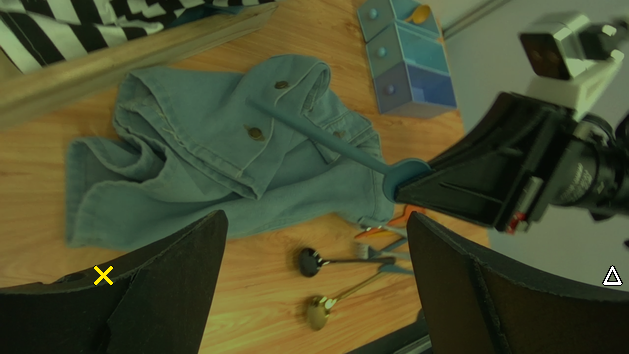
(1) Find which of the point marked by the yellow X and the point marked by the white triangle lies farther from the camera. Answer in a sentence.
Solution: The point marked by the white triangle is more distant.
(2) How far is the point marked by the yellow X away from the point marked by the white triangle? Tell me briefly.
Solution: 888 mm
